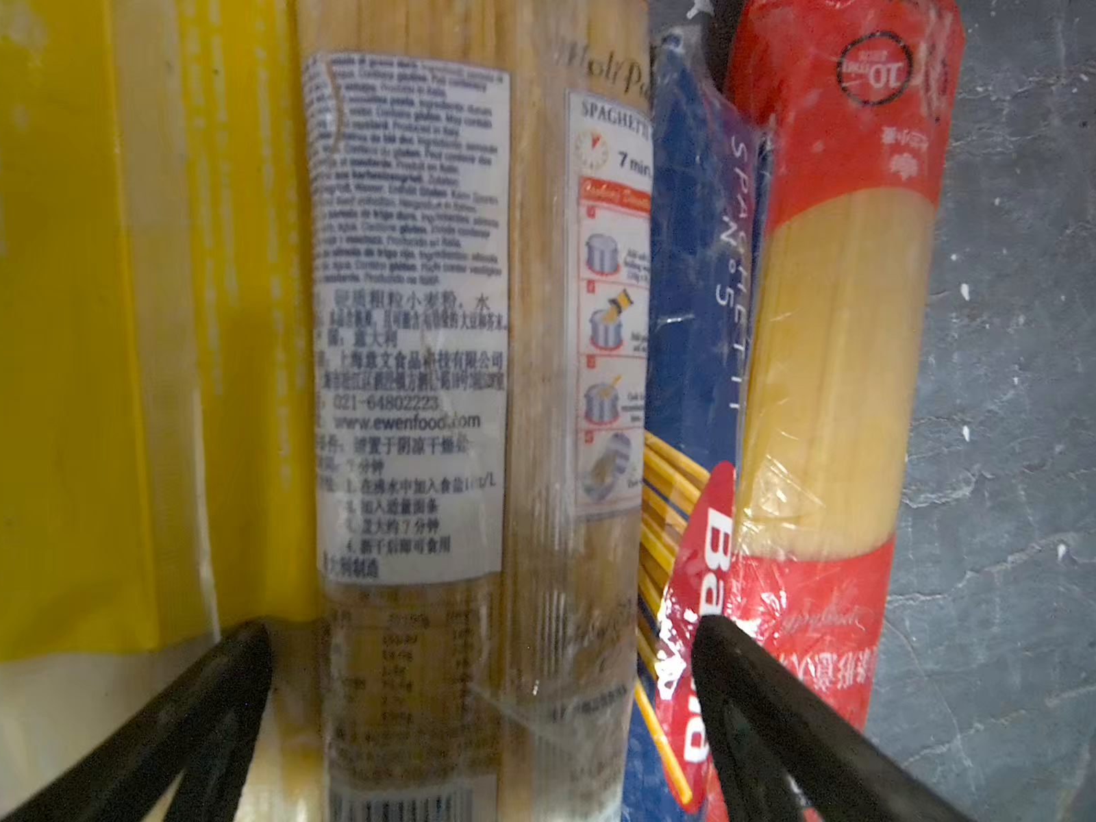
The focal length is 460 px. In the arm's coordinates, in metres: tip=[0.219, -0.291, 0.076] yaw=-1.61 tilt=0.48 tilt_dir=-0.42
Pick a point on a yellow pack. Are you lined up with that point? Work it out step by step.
Yellow pack: pixel (27, 320)
Where the gripper would land: (481, 657)
Gap right in the picture ≈ -0.082 m
Gap up in the picture ≈ 0.063 m
Picture right, in the arm's axes = (cos(yaw), sin(yaw)) = (cos(-1.61), sin(-1.61)) = (-0.039, -0.999)
Picture up, in the arm's axes = (-sin(yaw), cos(yaw)) = (0.999, -0.039)
Move = gap right × picture right + gap up × picture up = -0.082 × (-0.039, -0.999) + 0.063 × (0.999, -0.039) = (0.066, 0.079) m
Goal = tip + move = (0.219, -0.291) + (0.066, 0.079) = (0.285, -0.212) m
Length of the move = √(0.066² + 0.079²) = 0.103 m
Lined up (within 0.02 m)? 0.103 ≥ 0.02, so no
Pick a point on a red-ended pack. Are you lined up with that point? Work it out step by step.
Red-ended pack: pixel (839, 320)
Where the gripper would land: (481, 657)
Gap right in the picture ≈ 0.122 m
Gap up in the picture ≈ 0.070 m
Picture right, in the arm's axes = (cos(yaw), sin(yaw)) = (cos(-1.61), sin(-1.61)) = (-0.039, -0.999)
Picture up, in the arm's axes = (-sin(yaw), cos(yaw)) = (0.999, -0.039)
Move = gap right × picture right + gap up × picture up = 0.122 × (-0.039, -0.999) + 0.070 × (0.999, -0.039) = (0.065, -0.125) m
Goal = tip + move = (0.219, -0.291) + (0.065, -0.125) = (0.284, -0.416) m
Length of the move = √(0.065² + (-0.125)²) = 0.141 m
Lined up (within 0.02 m)? 0.141 ≥ 0.02, so no
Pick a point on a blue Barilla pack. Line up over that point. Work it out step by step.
Blue Barilla pack: pixel (690, 284)
Where the gripper would land: (481, 657)
Gap right in the picture ≈ 0.052 m
Gap up in the picture ≈ 0.074 m
Picture right, in the arm's axes = (cos(yaw), sin(yaw)) = (cos(-1.61), sin(-1.61)) = (-0.039, -0.999)
Picture up, in the arm's axes = (-sin(yaw), cos(yaw)) = (0.999, -0.039)
Move = gap right × picture right + gap up × picture up = 0.052 × (-0.039, -0.999) + 0.074 × (0.999, -0.039) = (0.072, -0.055) m
Goal = tip + move = (0.219, -0.291) + (0.072, -0.055) = (0.291, -0.346) m
Length of the move = √(0.072² + (-0.055)²) = 0.091 m
Lined up before moving (within 0.02 m)? 0.091 ≥ 0.02, so no
